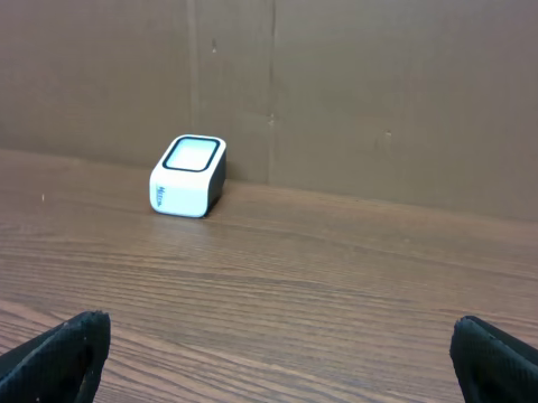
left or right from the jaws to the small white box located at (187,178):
left
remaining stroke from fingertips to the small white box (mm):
410
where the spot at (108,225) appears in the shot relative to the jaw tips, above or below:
above
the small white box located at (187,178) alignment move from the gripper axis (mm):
135 to the left and 116 down
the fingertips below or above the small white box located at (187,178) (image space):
below
